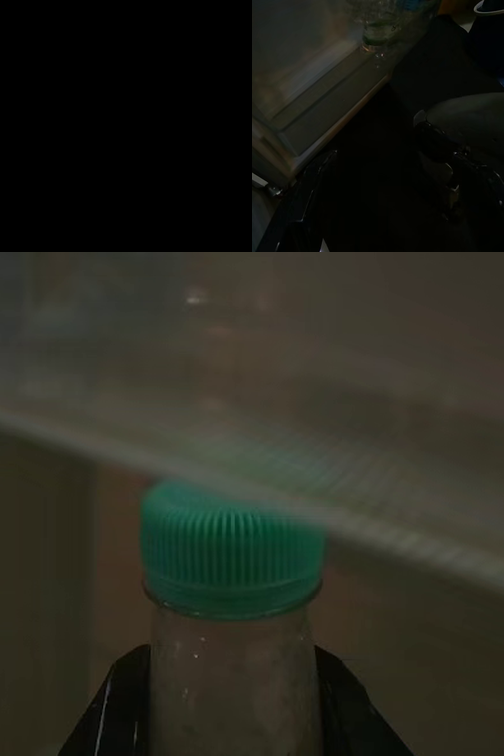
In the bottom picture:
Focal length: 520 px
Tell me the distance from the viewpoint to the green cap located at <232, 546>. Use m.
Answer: Depth: 0.069 meters.
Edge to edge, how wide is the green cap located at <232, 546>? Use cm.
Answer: About 1.7 centimeters, judging by the image.
